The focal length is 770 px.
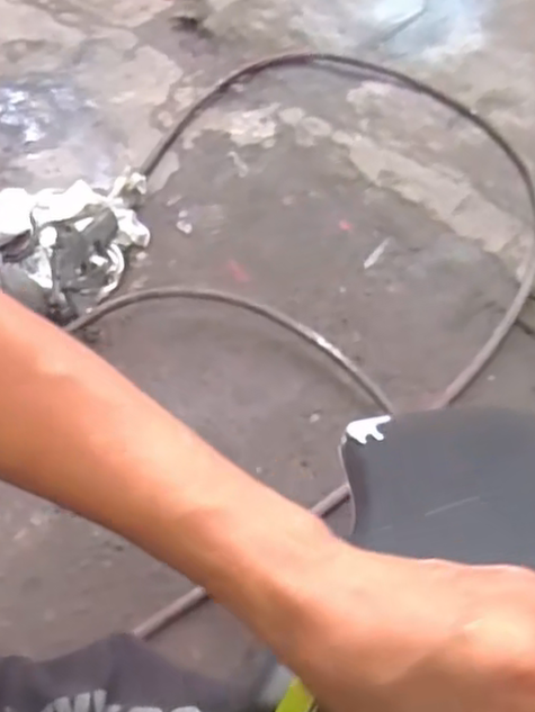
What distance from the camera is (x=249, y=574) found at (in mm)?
289

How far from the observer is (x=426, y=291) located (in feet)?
3.169

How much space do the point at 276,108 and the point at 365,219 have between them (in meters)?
0.215

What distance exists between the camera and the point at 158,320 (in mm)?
885

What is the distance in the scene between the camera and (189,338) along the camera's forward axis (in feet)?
2.892

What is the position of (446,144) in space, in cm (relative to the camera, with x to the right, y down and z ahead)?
(22.7, -27.5, 107.2)

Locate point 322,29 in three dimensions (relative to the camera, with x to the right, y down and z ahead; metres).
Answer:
(0.073, -0.473, 1.172)

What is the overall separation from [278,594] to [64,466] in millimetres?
99

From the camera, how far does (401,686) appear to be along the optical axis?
25.6 centimetres

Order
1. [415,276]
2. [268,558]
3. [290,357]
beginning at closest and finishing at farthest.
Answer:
1. [268,558]
2. [290,357]
3. [415,276]

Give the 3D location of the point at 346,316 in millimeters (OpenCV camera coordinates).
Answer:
(89, -45, 949)

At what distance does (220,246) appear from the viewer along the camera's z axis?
97.5 centimetres

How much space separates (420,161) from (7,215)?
0.539m

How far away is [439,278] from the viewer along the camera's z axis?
97.6 centimetres

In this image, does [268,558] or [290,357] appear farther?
[290,357]

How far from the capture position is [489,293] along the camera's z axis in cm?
96.1

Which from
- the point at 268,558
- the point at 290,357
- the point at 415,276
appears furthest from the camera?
the point at 415,276

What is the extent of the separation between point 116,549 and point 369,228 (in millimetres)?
505

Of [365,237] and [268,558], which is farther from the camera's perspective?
[365,237]

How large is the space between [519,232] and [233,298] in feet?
1.196

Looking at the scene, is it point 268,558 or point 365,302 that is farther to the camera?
point 365,302

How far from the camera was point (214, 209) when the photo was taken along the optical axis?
998 mm

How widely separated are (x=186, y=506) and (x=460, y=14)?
113.0 cm
